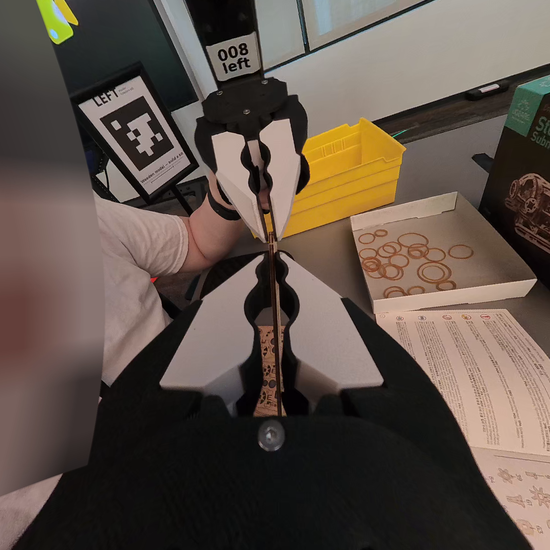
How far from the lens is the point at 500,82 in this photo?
6.883ft

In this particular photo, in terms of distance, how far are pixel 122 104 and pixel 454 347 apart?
3.065 feet

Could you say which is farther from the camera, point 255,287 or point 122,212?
point 122,212

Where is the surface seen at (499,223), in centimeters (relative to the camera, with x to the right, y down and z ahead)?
(31.4, -7.2, 32.3)

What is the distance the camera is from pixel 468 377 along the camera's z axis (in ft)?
0.724

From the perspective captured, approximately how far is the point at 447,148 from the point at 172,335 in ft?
2.195

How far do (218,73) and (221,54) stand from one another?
0.61 inches

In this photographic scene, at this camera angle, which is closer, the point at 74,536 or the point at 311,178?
the point at 74,536

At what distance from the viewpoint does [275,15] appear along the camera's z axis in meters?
1.963

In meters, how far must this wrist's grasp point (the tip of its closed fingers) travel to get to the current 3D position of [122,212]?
0.309

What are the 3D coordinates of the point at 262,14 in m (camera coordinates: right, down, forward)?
(-0.108, -2.214, 1.963)

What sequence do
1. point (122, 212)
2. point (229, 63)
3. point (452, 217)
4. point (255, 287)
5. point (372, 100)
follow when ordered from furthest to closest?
point (372, 100) → point (452, 217) → point (122, 212) → point (229, 63) → point (255, 287)

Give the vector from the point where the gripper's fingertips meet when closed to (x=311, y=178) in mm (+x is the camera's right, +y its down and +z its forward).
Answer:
(94, -229, 429)

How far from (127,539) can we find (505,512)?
0.221ft

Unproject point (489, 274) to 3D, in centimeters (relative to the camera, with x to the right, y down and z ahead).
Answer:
(27.9, -0.1, 29.9)

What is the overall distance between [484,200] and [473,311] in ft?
0.601

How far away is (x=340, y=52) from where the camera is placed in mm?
2056

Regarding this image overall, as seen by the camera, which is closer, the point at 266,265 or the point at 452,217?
the point at 266,265

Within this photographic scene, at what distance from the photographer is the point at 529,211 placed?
26.9 cm

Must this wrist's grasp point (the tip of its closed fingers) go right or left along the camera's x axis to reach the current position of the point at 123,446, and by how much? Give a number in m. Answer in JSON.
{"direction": "left", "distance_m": 0.033}

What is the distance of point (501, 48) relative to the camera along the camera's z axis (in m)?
1.959

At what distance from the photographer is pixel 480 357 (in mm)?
231

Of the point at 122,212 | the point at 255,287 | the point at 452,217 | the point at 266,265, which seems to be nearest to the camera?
the point at 255,287

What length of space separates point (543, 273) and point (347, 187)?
0.915 ft

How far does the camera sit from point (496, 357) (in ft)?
0.740

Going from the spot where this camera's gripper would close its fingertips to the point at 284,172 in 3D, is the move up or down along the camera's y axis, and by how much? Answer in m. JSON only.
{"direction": "up", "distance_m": 0.057}

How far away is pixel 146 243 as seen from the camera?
360mm
